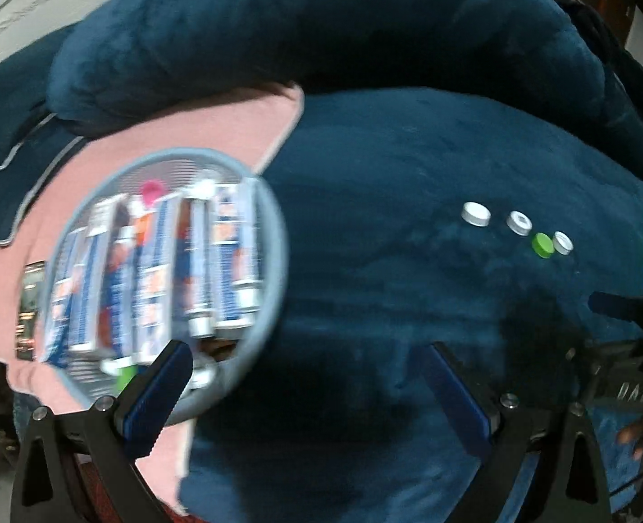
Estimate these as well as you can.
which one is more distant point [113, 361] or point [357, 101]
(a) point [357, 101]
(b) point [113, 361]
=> a
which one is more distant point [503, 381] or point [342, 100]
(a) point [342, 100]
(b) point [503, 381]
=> a
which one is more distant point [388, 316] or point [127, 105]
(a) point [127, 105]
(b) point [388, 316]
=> a
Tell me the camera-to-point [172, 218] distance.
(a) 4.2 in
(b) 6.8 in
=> b
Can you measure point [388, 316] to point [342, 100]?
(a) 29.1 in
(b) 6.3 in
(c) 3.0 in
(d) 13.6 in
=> d
